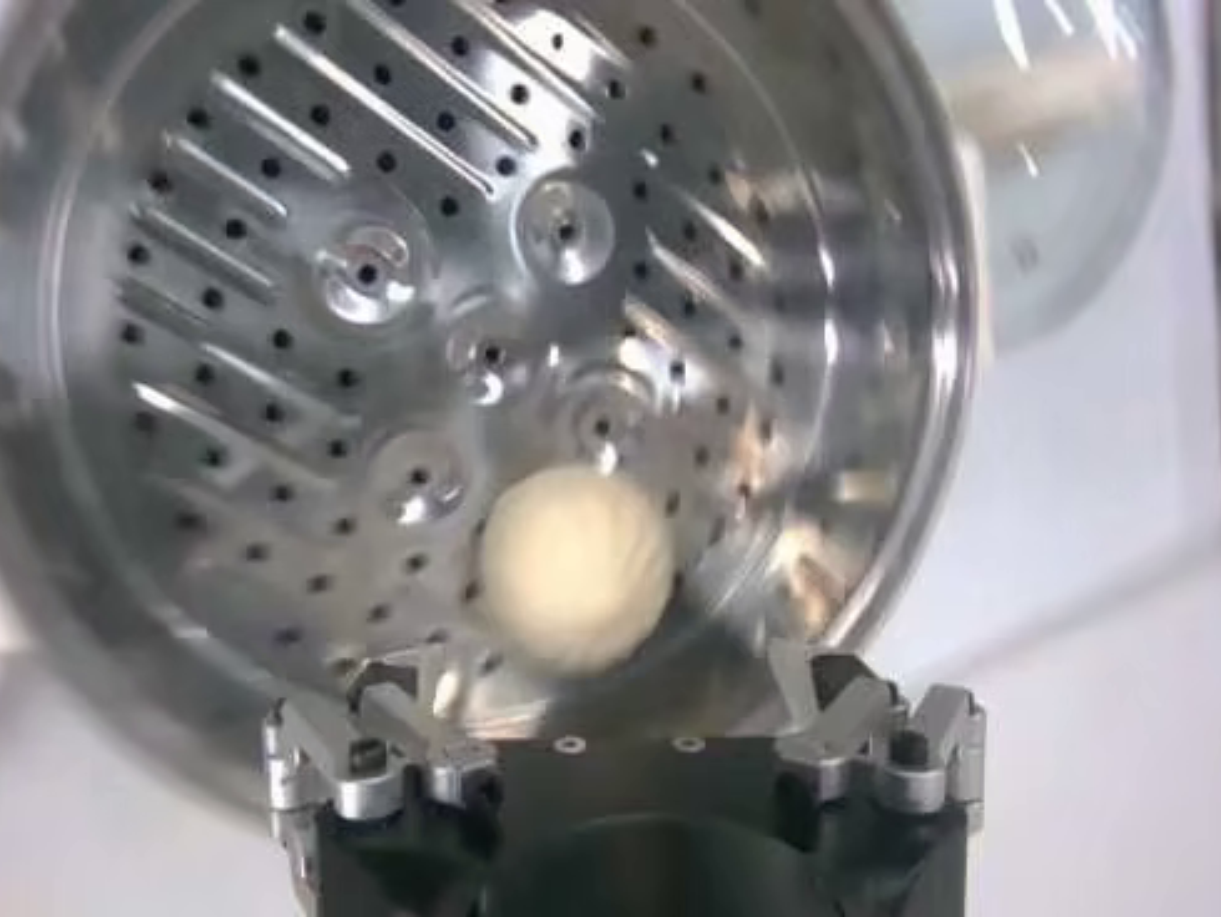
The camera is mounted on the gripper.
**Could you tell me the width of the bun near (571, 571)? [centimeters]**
6.9 cm

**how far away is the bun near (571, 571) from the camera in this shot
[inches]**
11.1 in

